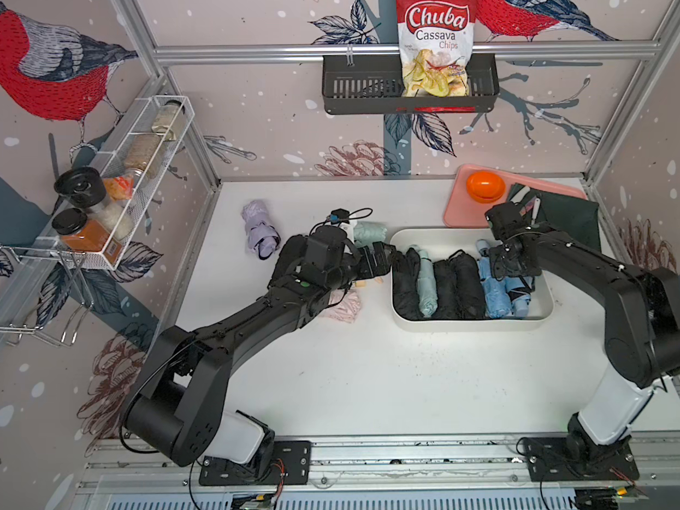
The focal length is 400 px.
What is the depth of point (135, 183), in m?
0.73
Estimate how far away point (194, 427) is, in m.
0.42
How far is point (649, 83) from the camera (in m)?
0.99
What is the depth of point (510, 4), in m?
0.90
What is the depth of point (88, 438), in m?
0.76
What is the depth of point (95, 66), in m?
0.79
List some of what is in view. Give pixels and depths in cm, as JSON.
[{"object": "black folded umbrella", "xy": [450, 292], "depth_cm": 92.4}, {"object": "black umbrella in box", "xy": [404, 285], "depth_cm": 92.6}, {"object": "glass spice jars row", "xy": [142, 154], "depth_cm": 77.9}, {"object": "black lid spice grinder", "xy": [84, 187], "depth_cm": 62.8}, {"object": "orange plastic bowl", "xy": [482, 188], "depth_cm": 115.0}, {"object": "dark green cloth napkin", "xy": [579, 218], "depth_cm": 110.5}]
